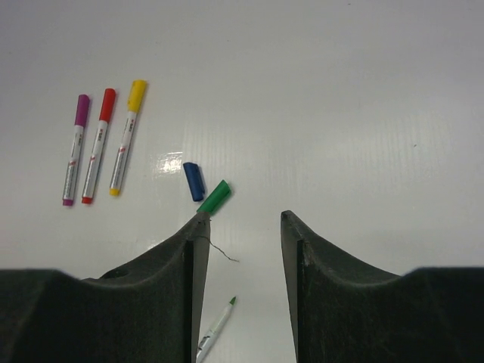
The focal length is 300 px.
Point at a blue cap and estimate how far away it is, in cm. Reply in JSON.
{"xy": [192, 170], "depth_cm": 30.3}
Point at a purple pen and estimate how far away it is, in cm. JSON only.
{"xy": [83, 102], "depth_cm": 37.1}
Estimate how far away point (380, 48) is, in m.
0.281
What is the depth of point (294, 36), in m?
0.312
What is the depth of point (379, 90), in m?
0.273
